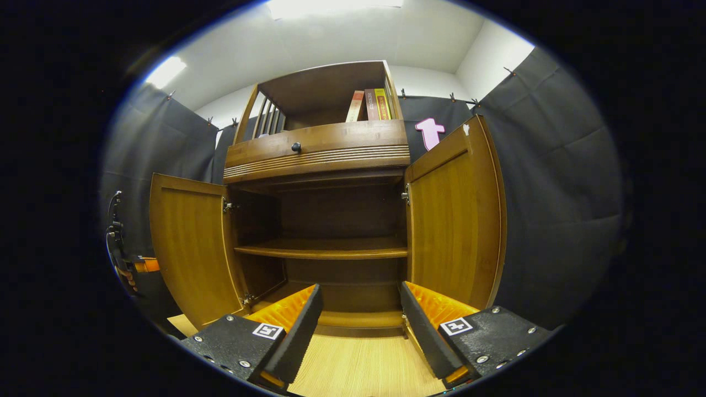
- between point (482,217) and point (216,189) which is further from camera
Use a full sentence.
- Of point (482,217) and point (216,189), the one sitting further away is point (216,189).
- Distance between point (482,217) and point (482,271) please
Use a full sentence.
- The direct distance between point (482,217) and point (482,271) works out to 69mm.
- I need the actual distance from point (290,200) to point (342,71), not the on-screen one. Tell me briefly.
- distance from point (290,200) to point (342,71) is roughly 771mm
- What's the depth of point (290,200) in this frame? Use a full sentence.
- The distance between the camera and point (290,200) comes out to 886mm.
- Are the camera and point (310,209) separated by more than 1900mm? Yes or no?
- no
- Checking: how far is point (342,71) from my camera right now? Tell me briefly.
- The estimated depth of point (342,71) from the camera is 581mm.
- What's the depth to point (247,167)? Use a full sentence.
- Relative to the camera, point (247,167) sits at a depth of 454mm.
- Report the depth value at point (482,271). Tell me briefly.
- Point (482,271) is at a depth of 142mm.
